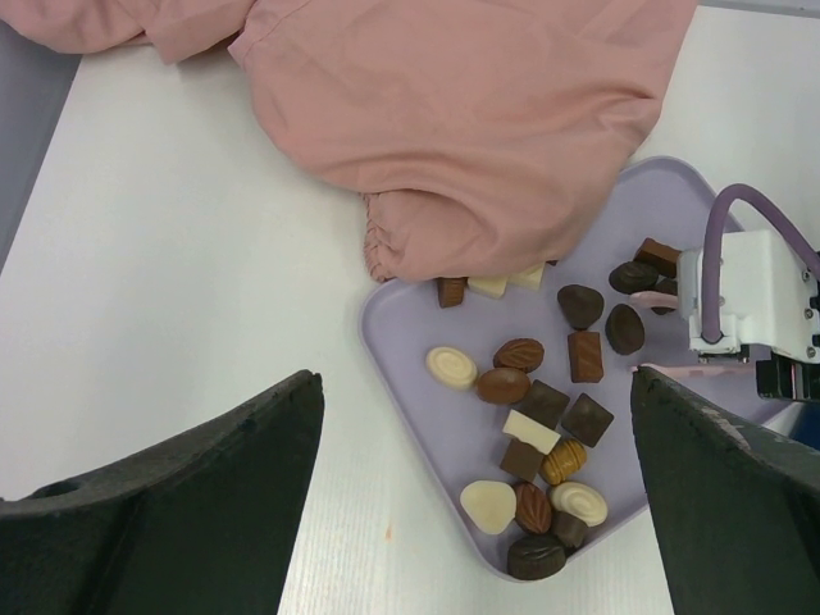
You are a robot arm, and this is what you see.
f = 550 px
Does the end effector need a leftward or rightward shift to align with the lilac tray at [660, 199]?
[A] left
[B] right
B

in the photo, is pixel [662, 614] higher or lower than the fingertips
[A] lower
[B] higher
A

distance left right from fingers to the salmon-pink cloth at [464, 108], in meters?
Left by 0.010 m

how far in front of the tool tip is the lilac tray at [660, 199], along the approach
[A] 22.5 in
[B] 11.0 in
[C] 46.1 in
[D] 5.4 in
B

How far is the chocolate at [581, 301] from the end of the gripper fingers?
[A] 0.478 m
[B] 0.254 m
B

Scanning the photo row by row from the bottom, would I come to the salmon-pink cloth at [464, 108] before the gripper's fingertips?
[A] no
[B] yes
A

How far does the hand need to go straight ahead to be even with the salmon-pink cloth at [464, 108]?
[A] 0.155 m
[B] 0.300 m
B

